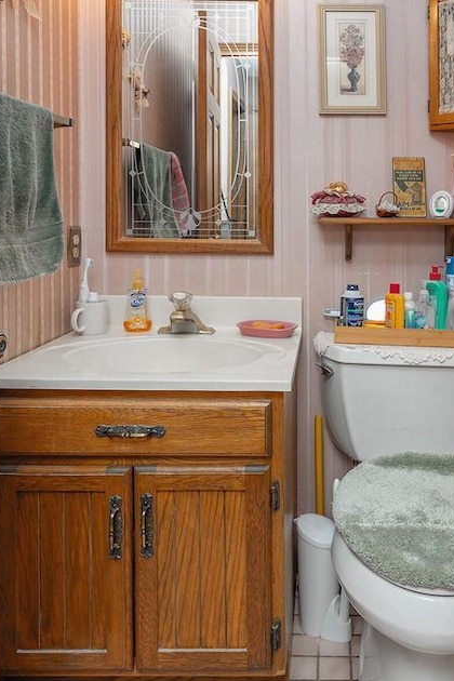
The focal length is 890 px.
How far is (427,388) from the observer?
2.21 meters

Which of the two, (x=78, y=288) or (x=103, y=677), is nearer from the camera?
(x=103, y=677)

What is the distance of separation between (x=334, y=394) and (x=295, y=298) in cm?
46

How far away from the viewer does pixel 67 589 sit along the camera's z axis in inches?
74.0

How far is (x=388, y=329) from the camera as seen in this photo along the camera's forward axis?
7.44 feet

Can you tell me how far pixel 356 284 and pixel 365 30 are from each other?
0.73 metres

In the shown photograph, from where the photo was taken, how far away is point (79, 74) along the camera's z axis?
8.68 feet

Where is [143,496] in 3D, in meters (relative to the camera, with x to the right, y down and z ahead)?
(-0.18, 0.33, 1.87)

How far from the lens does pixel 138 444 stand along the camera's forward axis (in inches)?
73.7

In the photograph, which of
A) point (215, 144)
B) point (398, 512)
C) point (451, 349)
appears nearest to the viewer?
point (398, 512)

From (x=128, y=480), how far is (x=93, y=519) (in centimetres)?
11

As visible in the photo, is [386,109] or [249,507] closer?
[249,507]

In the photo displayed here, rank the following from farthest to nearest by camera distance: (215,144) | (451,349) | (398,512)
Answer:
(215,144)
(451,349)
(398,512)

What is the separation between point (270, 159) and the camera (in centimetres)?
264

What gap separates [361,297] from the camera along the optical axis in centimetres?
249

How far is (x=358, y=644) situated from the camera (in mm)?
2226

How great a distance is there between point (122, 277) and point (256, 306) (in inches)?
16.3

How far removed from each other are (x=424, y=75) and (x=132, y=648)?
5.84 ft

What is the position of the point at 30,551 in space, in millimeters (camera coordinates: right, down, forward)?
(-420, 452, 1875)

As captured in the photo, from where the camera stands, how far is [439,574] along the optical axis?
4.92 feet

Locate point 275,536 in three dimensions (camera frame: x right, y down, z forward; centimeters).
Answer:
(10, 42, 188)

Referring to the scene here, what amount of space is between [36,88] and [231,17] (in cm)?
68

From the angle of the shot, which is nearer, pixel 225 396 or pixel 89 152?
pixel 225 396
